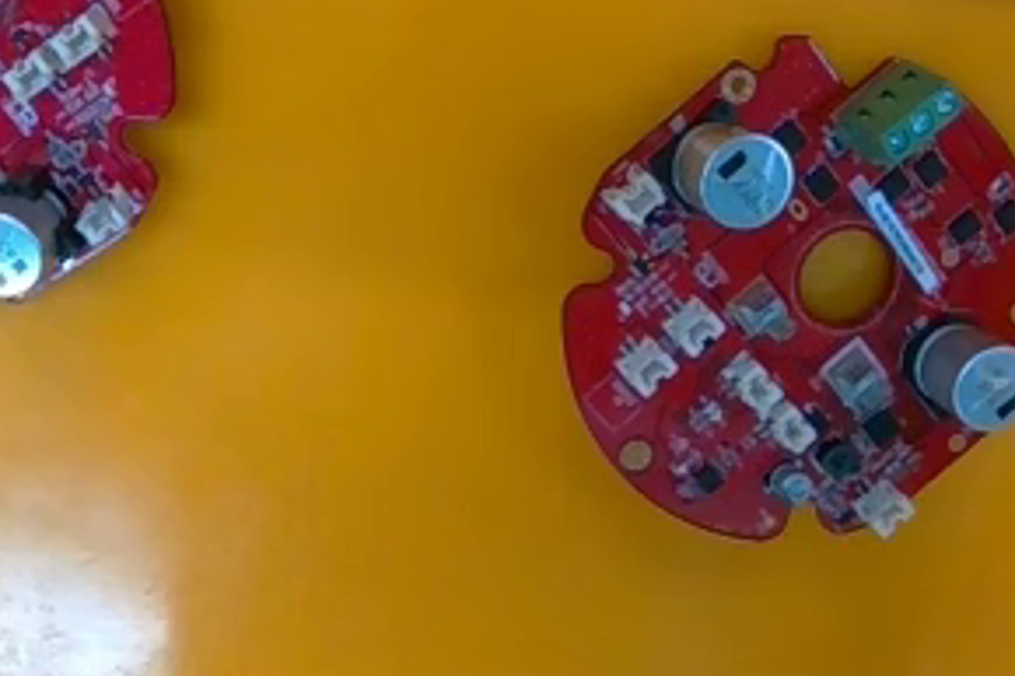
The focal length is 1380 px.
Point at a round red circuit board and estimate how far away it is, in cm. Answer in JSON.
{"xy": [708, 376], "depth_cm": 25.0}
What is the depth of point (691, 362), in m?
0.25
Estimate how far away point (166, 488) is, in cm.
27.5
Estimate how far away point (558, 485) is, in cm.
27.4
